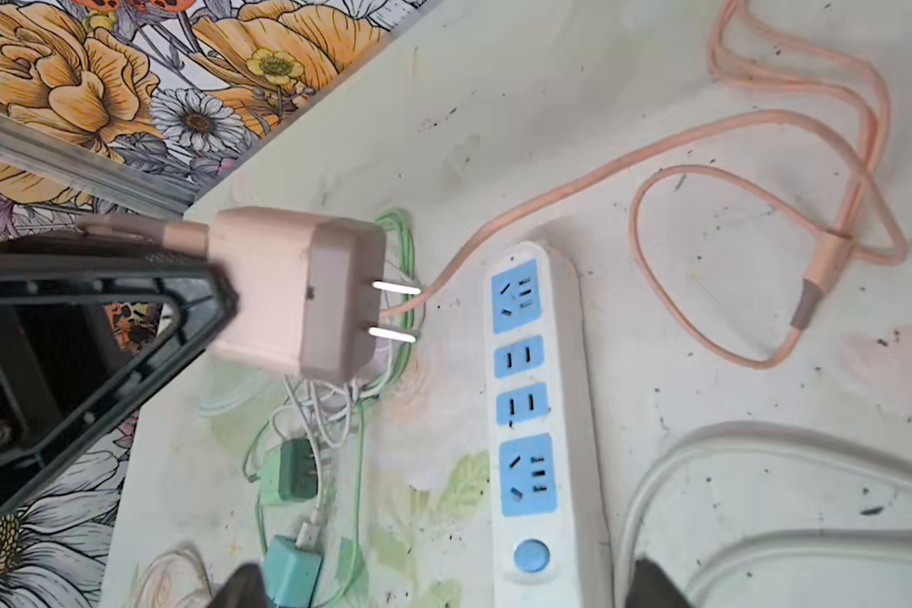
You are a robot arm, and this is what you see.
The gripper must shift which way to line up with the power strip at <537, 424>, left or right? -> right
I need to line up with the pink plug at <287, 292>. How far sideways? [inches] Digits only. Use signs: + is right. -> -1.6
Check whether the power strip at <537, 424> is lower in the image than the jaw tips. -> no
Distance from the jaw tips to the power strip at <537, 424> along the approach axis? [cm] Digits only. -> 17.6
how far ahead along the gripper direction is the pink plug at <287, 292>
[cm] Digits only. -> 8.5
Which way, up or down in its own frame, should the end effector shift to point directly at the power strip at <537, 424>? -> down
